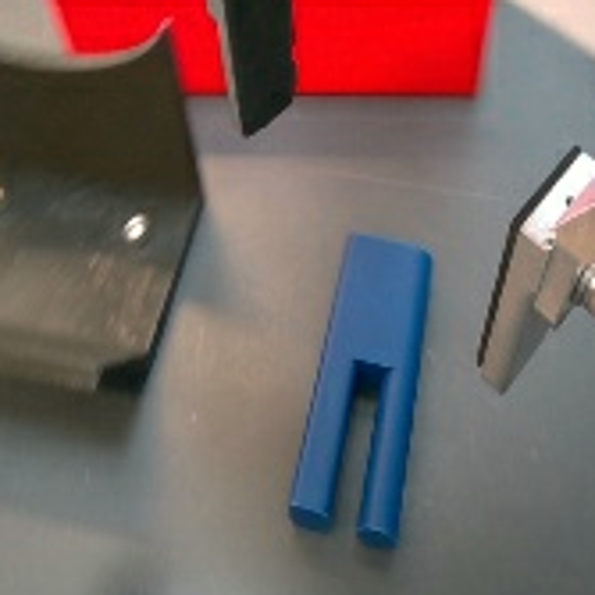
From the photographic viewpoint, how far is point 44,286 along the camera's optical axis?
0.851ft

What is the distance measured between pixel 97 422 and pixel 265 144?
0.139m

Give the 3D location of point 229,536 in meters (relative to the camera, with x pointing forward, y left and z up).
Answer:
(0.207, 0.025, -0.067)

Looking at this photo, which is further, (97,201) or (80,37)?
(80,37)

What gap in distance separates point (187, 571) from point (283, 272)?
0.356 ft

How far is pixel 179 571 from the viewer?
0.663 feet

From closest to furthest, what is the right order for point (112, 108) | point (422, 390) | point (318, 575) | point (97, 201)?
point (318, 575)
point (422, 390)
point (112, 108)
point (97, 201)

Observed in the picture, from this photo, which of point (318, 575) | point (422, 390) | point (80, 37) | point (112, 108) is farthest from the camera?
point (80, 37)

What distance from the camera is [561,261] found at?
102 mm

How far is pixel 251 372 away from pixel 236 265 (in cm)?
4.6

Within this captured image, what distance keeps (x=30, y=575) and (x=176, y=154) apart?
14.5 cm

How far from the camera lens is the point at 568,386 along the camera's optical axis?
0.224 metres

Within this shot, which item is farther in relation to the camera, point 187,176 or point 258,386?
point 187,176

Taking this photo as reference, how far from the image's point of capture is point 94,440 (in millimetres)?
230

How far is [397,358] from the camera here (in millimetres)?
219

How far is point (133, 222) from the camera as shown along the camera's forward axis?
26.6cm

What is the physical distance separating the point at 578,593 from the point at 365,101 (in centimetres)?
21.7

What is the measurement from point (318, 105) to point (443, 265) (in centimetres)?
10.8

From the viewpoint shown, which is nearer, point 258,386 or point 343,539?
point 343,539

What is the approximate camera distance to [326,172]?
0.958 feet

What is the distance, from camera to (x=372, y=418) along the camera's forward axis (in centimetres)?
22.4

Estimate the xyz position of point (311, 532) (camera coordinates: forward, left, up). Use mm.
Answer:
(205, -5, -66)

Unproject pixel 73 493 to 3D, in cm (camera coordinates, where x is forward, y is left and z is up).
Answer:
(22.0, 8.6, -5.7)
